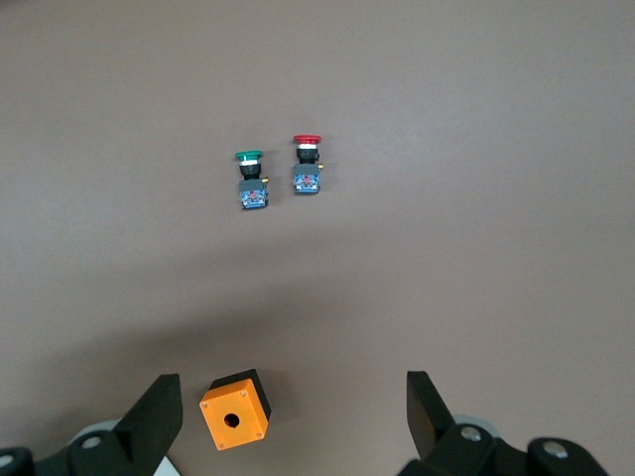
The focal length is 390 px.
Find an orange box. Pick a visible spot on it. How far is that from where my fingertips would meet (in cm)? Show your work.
Where the fingertips would meet: pixel (294, 379), depth ≈ 16.4 cm
Orange box: pixel (234, 406), depth ≈ 53.2 cm
Forward = object depth − fingertip depth = 53.2 − 16.4 = 36.8 cm
Right of the fingertips ≈ -10.8 cm
Down from the fingertips ≈ 17.2 cm
Total distance = √(forward² + right² + down²) = √(36.8² + (-10.8)² + 17.2²) = 42.0 cm
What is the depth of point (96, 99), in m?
0.544
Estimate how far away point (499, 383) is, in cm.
57.6
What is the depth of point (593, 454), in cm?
58.5
